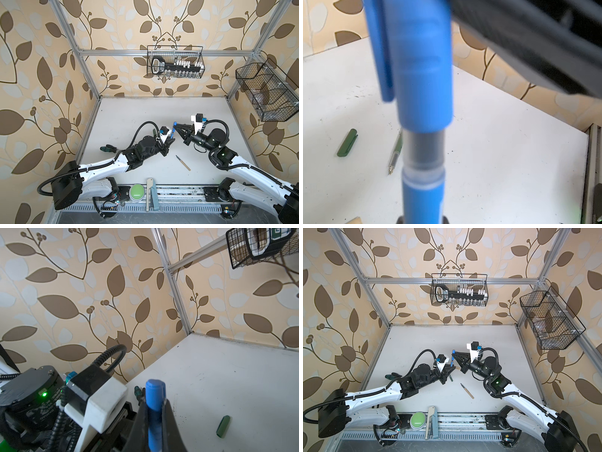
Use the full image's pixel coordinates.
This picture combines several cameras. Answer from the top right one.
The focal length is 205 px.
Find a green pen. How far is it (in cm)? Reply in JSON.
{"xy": [396, 154], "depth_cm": 37.8}
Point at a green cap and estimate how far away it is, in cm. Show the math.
Location: (347, 143)
Edges: (340, 157), (355, 129)
Size in pixels = √((355 − 340)² + (157 − 129)²) = 32 px
Real size ≈ 5.7 cm
Distance from the camera = focal length × real size / size in pixels = 205 × 5.7 / 32 = 36.5 cm
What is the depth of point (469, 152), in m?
0.415
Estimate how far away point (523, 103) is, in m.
0.568
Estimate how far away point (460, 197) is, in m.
0.342
